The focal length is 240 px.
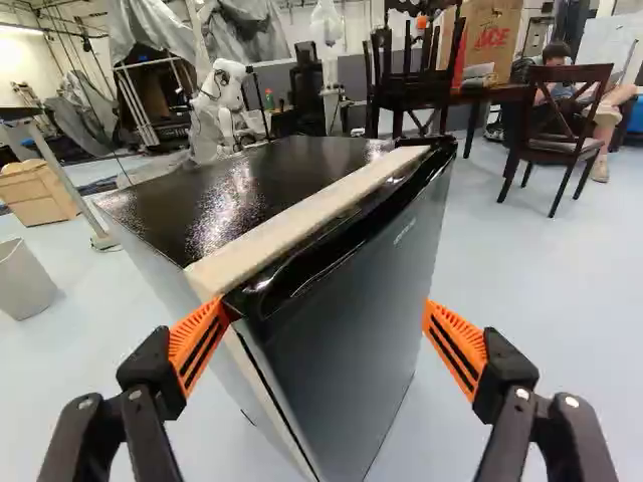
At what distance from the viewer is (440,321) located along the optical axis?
0.511 feet

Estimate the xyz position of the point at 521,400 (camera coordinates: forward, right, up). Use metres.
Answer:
(0.100, 0.080, -0.063)

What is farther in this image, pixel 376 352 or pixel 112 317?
pixel 112 317

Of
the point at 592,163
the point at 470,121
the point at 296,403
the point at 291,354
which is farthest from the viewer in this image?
the point at 470,121

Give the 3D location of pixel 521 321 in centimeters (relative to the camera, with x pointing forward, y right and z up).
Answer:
(102.4, 81.7, -30.2)

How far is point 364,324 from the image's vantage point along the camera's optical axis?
0.317 metres

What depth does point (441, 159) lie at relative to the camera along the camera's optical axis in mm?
409

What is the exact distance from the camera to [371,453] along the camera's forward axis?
637 millimetres

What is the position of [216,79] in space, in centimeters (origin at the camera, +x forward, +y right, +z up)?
(195.0, -95.8, 142.2)

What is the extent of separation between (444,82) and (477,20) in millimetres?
748

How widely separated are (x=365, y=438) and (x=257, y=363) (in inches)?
18.47

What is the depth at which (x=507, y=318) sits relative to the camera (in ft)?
3.423

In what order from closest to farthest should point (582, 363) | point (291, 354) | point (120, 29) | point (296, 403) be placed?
point (291, 354), point (296, 403), point (582, 363), point (120, 29)

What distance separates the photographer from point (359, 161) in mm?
392

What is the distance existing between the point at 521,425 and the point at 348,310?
0.183 metres

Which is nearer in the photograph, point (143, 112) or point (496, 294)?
point (496, 294)

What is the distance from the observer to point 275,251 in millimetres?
203

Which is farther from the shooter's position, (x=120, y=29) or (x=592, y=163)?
(x=120, y=29)

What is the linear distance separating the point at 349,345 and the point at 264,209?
0.195 meters

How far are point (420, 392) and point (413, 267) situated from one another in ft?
2.134

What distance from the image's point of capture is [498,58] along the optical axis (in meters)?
2.023

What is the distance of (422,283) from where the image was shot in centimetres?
52.8

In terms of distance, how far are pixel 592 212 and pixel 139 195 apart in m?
2.519
